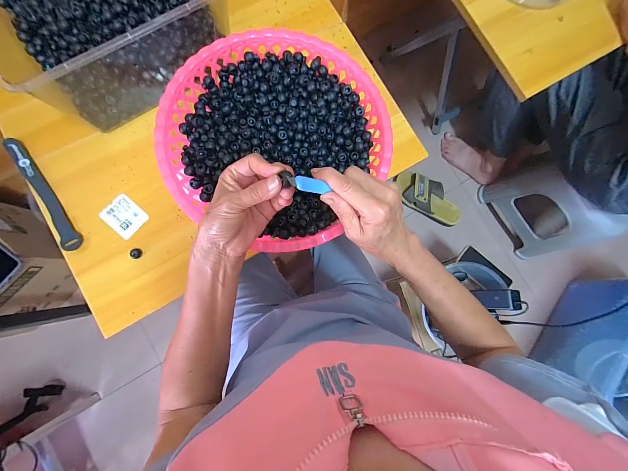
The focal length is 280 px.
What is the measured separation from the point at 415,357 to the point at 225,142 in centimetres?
35.8

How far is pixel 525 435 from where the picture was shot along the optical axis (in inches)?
7.63

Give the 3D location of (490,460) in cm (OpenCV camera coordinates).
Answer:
(10.2, 12.9, 15.9)

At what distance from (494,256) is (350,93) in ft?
3.150

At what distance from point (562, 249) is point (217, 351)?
3.559ft

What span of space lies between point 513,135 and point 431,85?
352 millimetres

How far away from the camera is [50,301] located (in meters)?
0.828

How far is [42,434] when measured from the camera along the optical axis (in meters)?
0.735

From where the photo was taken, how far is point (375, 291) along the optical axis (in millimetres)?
561

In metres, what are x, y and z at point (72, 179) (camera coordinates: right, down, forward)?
(-0.383, -0.088, 0.438)

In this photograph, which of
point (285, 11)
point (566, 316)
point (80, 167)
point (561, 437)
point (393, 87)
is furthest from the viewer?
point (393, 87)

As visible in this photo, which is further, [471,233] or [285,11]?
[471,233]

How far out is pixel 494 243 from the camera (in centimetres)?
104.8

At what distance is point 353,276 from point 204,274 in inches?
13.90

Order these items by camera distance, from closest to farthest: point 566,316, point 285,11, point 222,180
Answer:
1. point 222,180
2. point 285,11
3. point 566,316

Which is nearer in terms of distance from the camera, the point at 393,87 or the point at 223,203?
the point at 223,203

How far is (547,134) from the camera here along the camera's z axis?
718 mm

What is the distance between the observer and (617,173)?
0.603 metres

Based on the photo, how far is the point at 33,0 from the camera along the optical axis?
16.42 inches

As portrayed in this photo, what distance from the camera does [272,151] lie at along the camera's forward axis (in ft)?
1.338

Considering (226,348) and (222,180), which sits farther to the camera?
(226,348)

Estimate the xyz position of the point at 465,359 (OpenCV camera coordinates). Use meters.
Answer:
(0.201, 0.165, 0.368)

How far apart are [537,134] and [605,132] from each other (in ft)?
0.575
